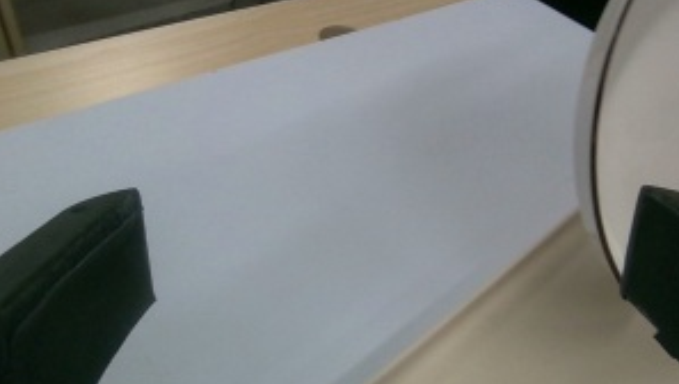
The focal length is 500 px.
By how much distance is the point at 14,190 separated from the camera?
0.259 meters

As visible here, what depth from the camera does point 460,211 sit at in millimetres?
311

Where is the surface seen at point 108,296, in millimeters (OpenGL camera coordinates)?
(-35, -16, -75)

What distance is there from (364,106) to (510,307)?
0.176 m

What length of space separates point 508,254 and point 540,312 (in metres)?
0.040

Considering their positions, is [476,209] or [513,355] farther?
[476,209]

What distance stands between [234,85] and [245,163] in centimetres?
7.8

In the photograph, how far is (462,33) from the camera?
473mm

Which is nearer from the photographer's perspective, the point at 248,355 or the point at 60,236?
the point at 60,236

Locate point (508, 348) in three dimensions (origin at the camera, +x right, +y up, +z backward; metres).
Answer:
(0.083, -0.077, -0.248)

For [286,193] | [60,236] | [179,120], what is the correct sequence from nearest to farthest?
[60,236] < [286,193] < [179,120]

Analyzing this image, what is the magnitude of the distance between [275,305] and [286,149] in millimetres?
111

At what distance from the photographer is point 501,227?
309 mm

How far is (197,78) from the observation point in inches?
13.77

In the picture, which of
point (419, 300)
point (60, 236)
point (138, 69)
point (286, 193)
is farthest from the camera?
point (138, 69)

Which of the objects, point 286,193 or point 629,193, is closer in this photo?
point 629,193

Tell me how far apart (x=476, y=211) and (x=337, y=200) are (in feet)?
0.294

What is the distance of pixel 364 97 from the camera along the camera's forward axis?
374 millimetres

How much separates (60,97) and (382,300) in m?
0.265

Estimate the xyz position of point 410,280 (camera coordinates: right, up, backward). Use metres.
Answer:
(0.038, -0.047, -0.269)

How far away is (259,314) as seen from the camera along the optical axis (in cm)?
24.0

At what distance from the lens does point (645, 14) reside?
0.202 metres

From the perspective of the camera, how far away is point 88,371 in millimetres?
70
